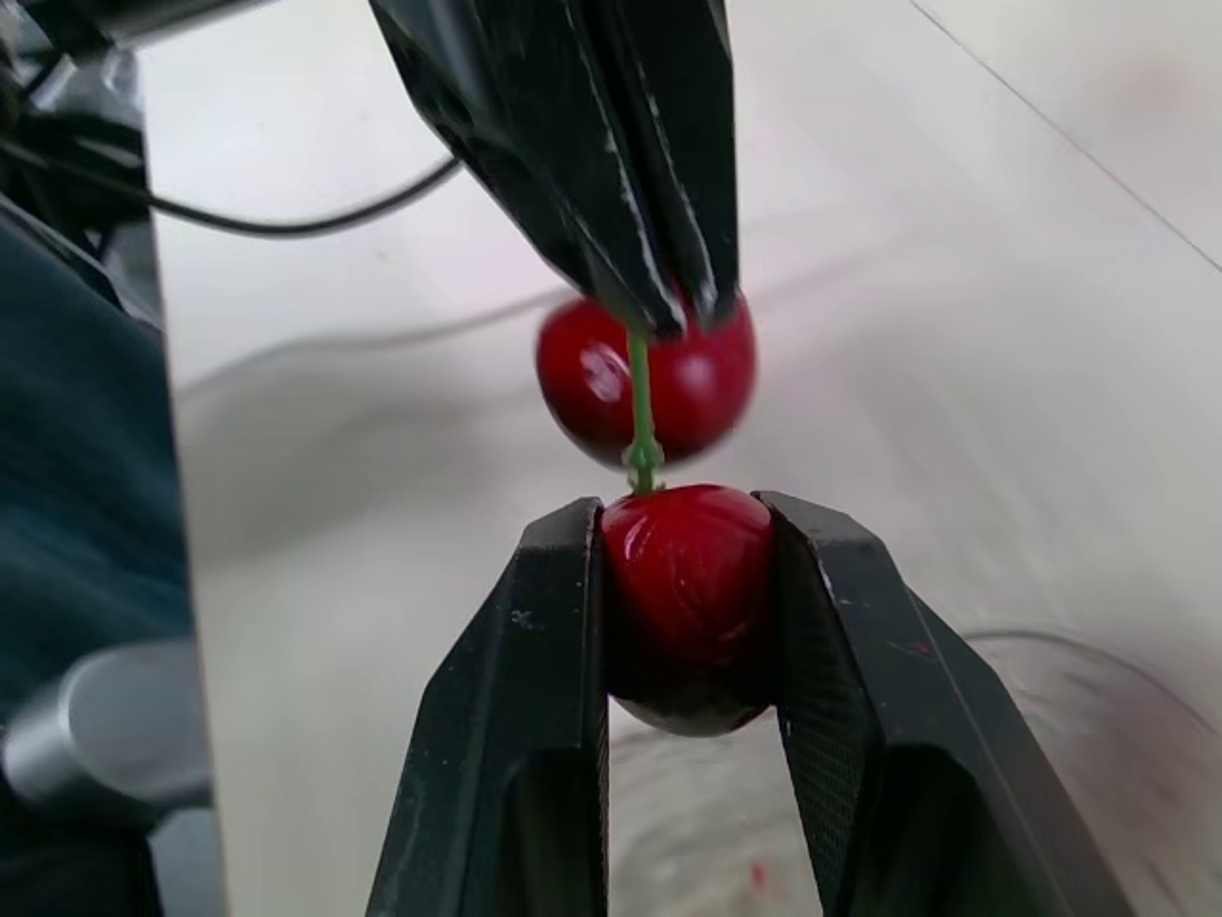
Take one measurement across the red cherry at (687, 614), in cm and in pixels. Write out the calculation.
Actual span ~ 2.8 cm
Opposite edges: (687, 488), (687, 734)
Span in pixels = 734 - 488 = 246 px
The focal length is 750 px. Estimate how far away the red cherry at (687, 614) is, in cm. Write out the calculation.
Depth = focal length * actual span / span in pixels = 750 * 2.8 / 246 = 8.5 cm
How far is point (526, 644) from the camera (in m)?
0.065
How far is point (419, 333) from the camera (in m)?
0.308
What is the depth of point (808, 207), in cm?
30.9
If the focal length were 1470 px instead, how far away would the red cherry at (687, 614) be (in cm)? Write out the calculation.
Depth = focal length * actual span / span in pixels = 1470 * 2.8 / 246 = 16.7 cm
